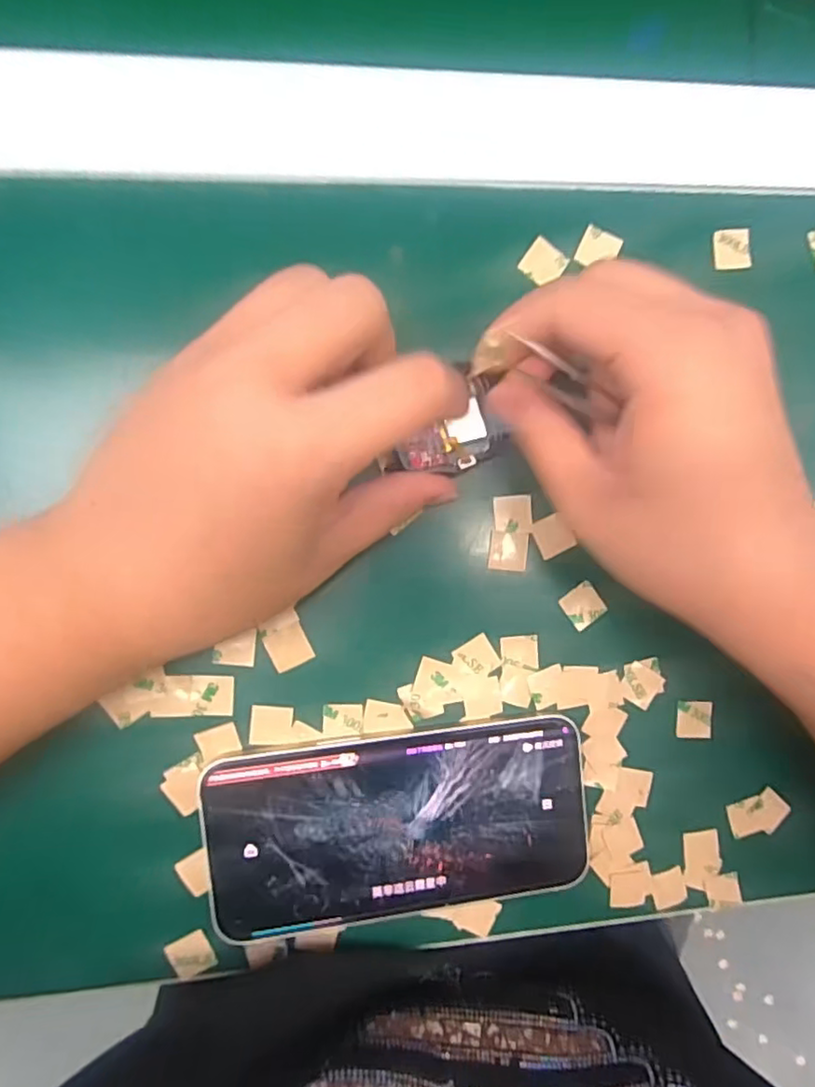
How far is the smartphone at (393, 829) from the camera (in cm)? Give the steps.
Opposite edges: (207, 856), (584, 802)
Real size across the line of sight ≈ 14.8 cm
Size in the image = √((584 − 207)² + (856 − 802)²) = 381 px
Focal length ≈ 630 px
Distance = focal length × real size ÷ size in the image = 630 × 14.8 ÷ 381 = 24.5 cm
